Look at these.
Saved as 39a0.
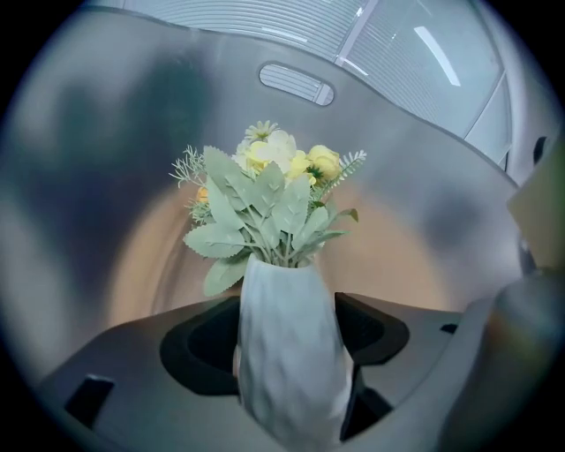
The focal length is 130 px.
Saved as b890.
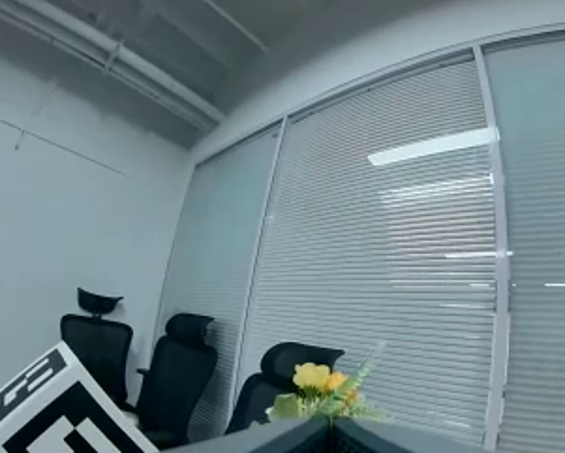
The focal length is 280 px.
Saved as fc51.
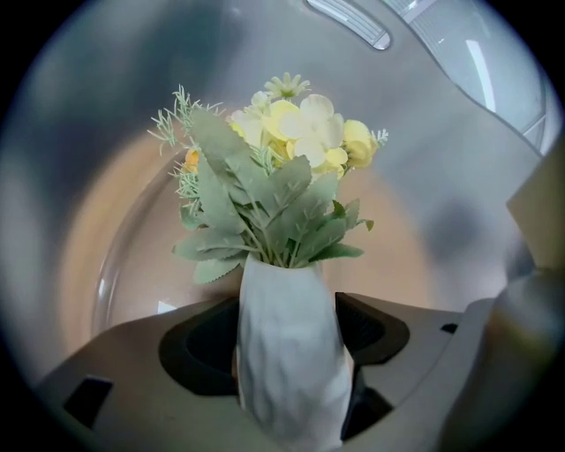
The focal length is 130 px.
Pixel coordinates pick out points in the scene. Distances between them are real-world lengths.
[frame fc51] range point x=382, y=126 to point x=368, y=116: 91 mm
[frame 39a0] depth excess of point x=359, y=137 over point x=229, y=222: 467 mm
